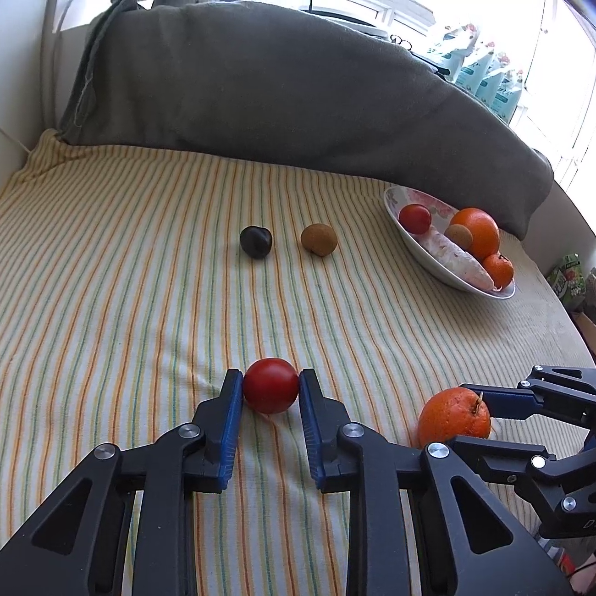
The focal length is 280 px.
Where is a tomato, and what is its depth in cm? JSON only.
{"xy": [270, 385], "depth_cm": 11.3}
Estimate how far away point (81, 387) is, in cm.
11.0
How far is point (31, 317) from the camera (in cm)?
12.4
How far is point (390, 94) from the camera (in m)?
0.233
